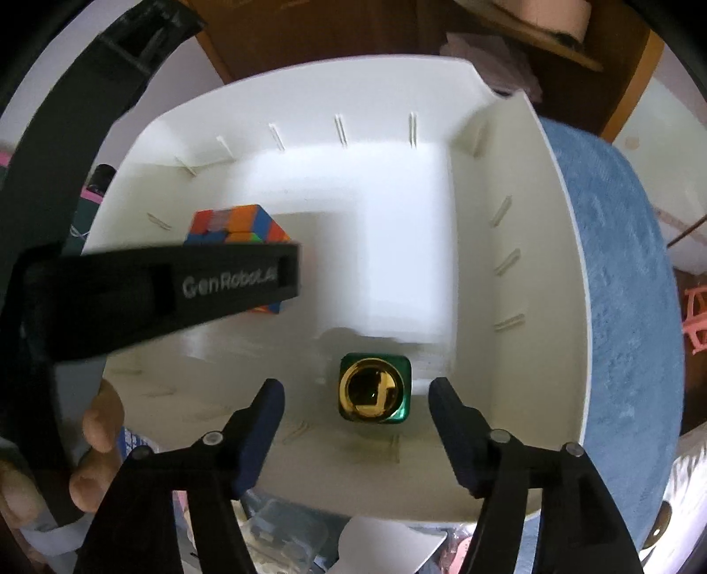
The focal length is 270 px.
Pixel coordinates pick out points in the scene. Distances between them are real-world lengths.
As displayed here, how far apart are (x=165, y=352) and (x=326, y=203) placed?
17.8 cm

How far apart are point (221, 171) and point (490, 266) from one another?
251 millimetres

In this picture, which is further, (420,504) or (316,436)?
(316,436)

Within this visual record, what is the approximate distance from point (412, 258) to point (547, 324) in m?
0.099

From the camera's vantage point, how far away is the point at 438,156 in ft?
0.610

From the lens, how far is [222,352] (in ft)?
0.579

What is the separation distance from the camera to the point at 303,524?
142 mm

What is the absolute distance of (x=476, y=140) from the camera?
0.538ft

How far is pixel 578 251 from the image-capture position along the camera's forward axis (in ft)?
0.241

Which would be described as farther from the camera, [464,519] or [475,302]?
[475,302]

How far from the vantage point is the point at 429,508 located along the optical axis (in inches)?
2.73

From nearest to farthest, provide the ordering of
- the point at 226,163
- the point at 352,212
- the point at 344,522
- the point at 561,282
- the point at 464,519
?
the point at 464,519 → the point at 561,282 → the point at 344,522 → the point at 352,212 → the point at 226,163

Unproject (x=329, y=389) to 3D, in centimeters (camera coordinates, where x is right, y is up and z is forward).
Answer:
(-1.7, -4.7, 16.1)

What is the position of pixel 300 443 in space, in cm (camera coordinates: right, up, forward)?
(-2.9, -6.7, 12.5)

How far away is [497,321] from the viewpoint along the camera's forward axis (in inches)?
5.76

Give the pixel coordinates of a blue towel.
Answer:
(618, 273)

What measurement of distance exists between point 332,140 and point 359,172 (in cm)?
4.2

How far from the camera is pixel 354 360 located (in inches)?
5.12
